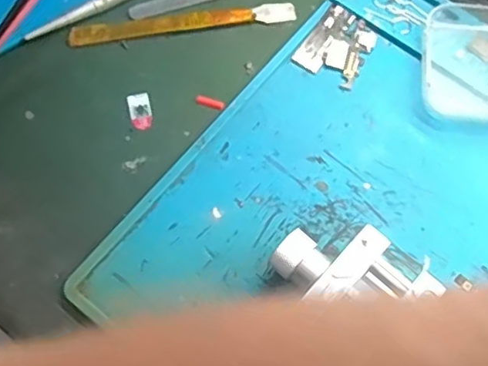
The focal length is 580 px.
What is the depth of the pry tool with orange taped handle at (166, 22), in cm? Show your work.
Endpoints: (66, 37), (295, 10)
Real size ~ 12.4 cm
Size in pixels = sqrt((295 - 66)**2 + (37 - 10)**2) = 231 px
Distance from the camera = focal length * real size / size in pixels = 580 * 12.4 / 231 = 31.1 cm
